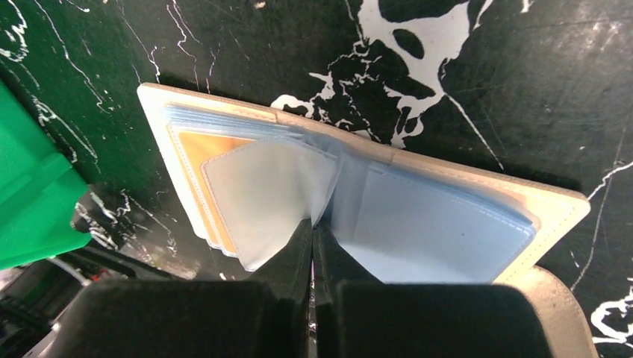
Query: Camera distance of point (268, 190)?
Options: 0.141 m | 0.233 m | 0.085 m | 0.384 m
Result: 0.141 m
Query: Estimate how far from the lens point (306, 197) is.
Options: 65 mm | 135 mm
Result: 135 mm
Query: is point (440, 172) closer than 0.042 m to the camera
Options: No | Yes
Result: No
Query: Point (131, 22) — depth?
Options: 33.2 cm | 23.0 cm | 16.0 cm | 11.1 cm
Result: 11.1 cm
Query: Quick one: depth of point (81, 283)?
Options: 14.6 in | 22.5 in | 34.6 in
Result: 14.6 in
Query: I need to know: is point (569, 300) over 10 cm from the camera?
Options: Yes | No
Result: Yes
